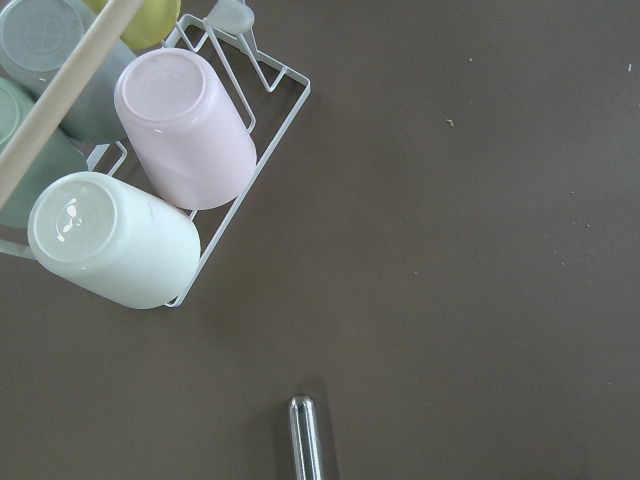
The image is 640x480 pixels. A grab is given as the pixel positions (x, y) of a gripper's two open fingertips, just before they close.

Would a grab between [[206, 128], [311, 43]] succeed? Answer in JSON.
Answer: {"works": false, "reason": "finger_hits_object"}

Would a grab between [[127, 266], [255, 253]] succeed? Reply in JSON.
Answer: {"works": false, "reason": "finger_hits_object"}

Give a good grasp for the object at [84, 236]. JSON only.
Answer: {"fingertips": [[122, 137], [246, 126]]}

